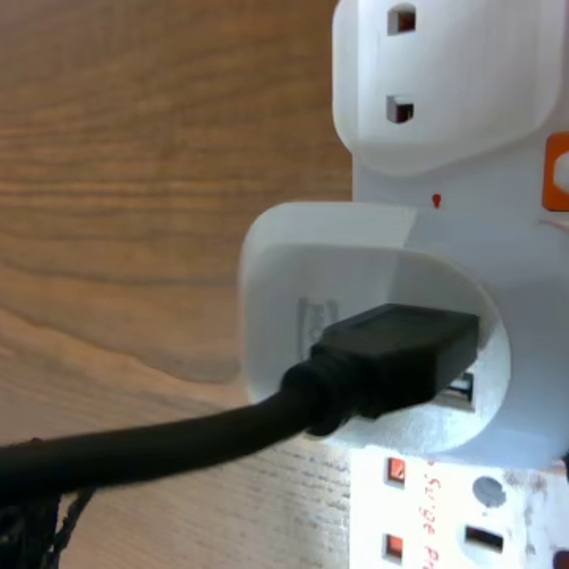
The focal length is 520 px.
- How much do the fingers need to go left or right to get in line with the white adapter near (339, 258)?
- right by 0.8 cm
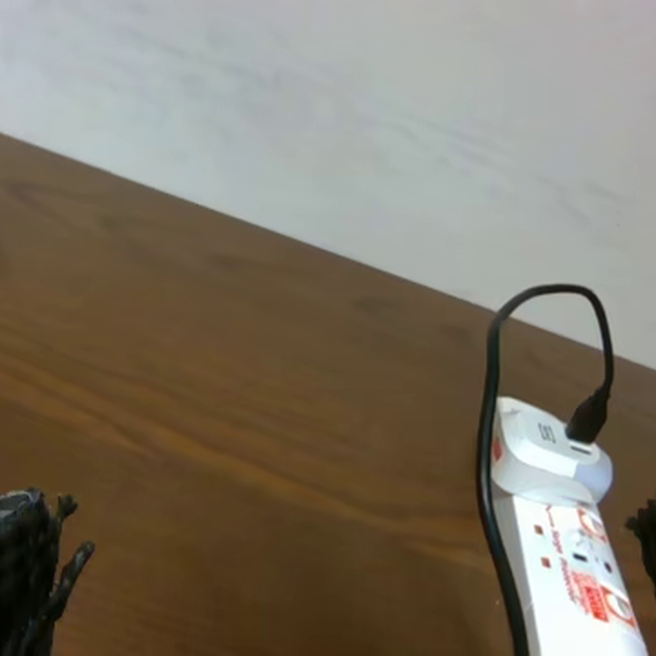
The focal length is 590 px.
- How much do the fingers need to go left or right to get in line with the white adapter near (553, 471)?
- right by 12.0 cm
